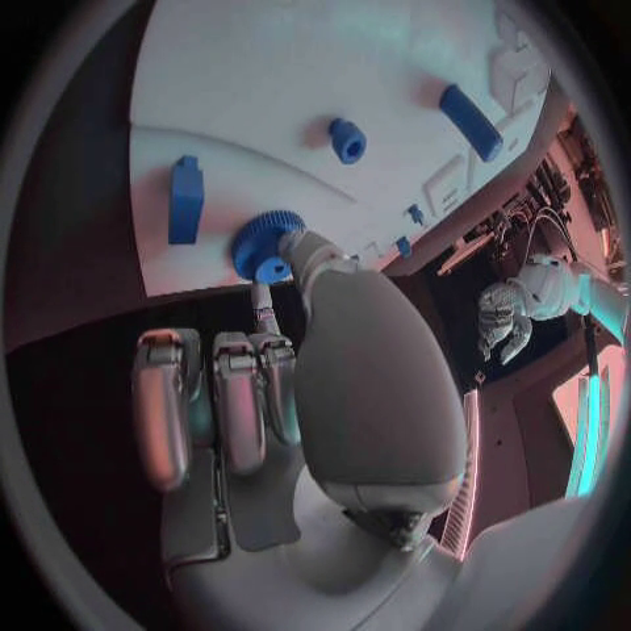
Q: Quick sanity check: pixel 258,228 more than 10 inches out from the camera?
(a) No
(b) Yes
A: a
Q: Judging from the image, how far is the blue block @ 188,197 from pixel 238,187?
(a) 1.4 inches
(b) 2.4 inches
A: a
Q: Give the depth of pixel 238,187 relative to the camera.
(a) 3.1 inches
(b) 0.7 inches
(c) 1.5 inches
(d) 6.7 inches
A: a
